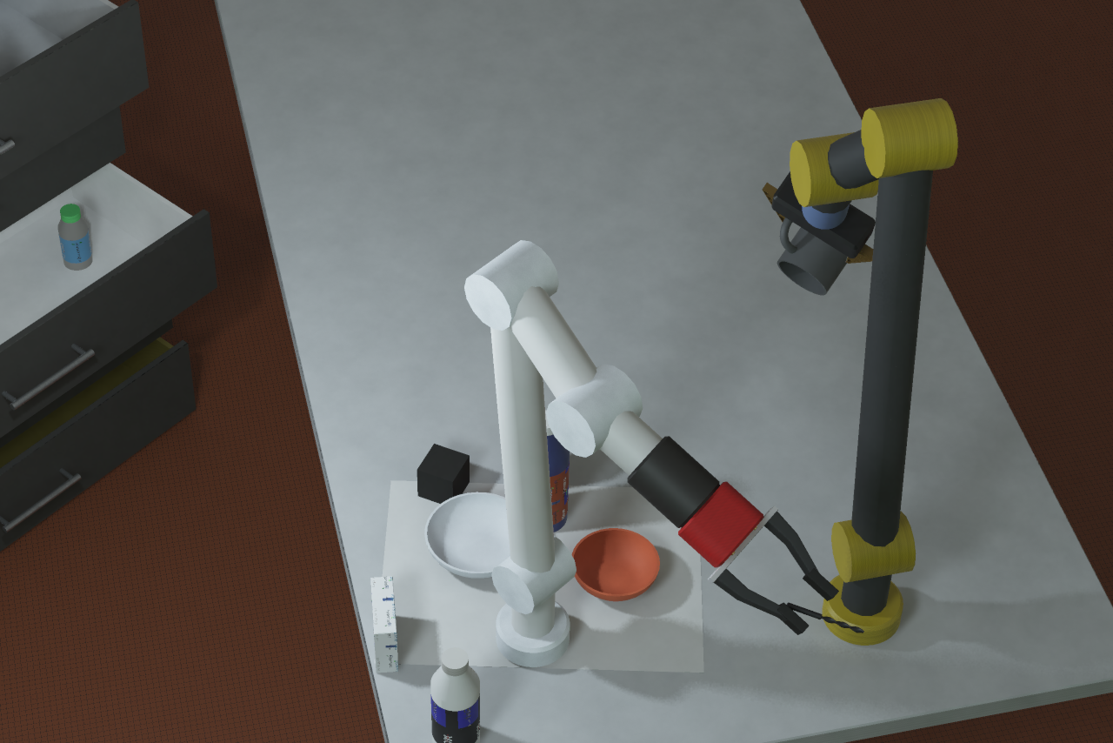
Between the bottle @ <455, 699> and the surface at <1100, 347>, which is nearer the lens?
bottle @ <455, 699>
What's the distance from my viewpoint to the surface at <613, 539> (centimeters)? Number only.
292
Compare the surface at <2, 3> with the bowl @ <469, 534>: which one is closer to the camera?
bowl @ <469, 534>
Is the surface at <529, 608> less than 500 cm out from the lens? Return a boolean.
True
